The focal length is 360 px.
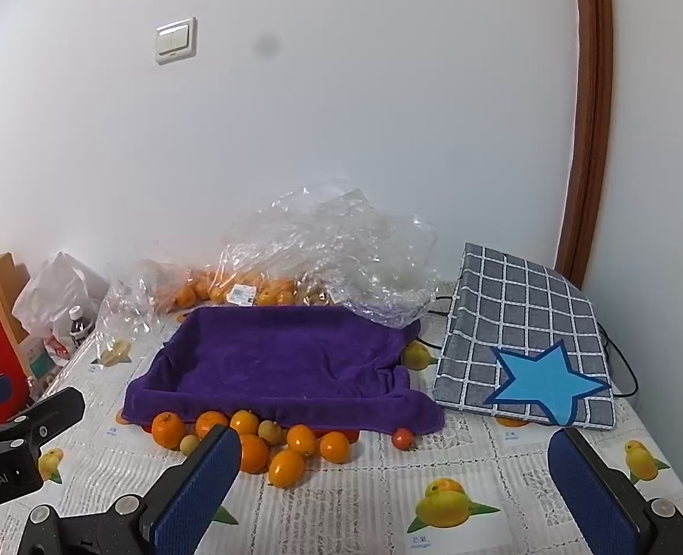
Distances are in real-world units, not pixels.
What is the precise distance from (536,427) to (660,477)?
17.7 centimetres

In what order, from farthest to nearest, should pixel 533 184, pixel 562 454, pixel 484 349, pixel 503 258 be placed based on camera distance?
pixel 533 184
pixel 503 258
pixel 484 349
pixel 562 454

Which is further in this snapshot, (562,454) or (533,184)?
(533,184)

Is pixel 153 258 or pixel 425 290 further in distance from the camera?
pixel 153 258

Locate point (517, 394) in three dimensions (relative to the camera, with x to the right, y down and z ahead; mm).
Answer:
(207, 137, 375)

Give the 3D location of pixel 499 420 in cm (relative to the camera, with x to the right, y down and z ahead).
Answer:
(18.3, 16.6, 37.0)

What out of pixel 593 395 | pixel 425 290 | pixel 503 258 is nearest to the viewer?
pixel 593 395

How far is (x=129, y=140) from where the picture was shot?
2.115ft

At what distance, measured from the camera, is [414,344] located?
52.1 centimetres

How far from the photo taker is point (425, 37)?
54.7 cm

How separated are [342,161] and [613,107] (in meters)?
0.539

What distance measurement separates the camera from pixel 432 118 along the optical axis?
611 mm

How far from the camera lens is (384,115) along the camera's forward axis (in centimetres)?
61.6

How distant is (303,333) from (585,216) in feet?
1.931

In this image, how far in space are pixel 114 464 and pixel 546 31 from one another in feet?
3.210

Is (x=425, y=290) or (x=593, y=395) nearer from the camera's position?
(x=593, y=395)

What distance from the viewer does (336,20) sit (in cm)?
54.5

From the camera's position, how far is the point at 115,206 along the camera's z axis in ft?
2.311

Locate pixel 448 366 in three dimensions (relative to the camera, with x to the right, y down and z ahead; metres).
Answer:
(0.136, 0.113, 0.438)

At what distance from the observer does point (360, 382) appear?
0.445 m

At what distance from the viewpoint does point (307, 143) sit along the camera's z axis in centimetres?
64.4

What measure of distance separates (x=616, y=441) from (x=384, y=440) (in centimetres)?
28.5

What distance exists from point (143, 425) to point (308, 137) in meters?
0.542
